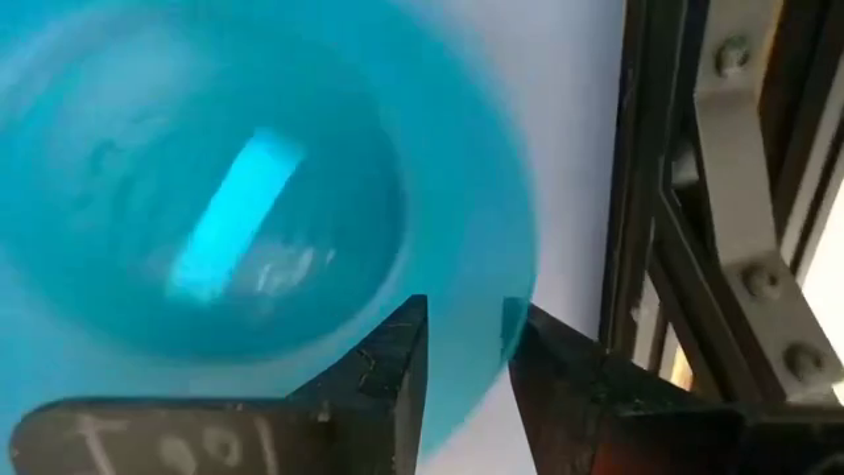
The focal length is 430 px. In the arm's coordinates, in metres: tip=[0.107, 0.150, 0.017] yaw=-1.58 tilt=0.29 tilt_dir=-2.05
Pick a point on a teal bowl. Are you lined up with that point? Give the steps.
Teal bowl: pixel (198, 198)
Where the gripper would land: (418, 229)
Error right in the image ≈ -0.070 m
Error up in the image ≈ 0.014 m
Image right, in the arm's axes = (cos(yaw), sin(yaw)) = (cos(-1.58), sin(-1.58)) = (-0.009, -1.000)
Image up, in the arm's axes = (-sin(yaw), cos(yaw)) = (1.000, -0.009)
Move = error right * image right + error up * image up = -0.070 * (-0.009, -1.000) + 0.014 * (1.000, -0.009) = (0.015, 0.070) m
New position = tip + move = (0.107, 0.150) + (0.015, 0.070) = (0.122, 0.220) m
Distance to move = sqrt(0.015^2 + 0.070^2) = 0.072 m
Lined up (within 0.02 m)? 0.072 >= 0.02, so no
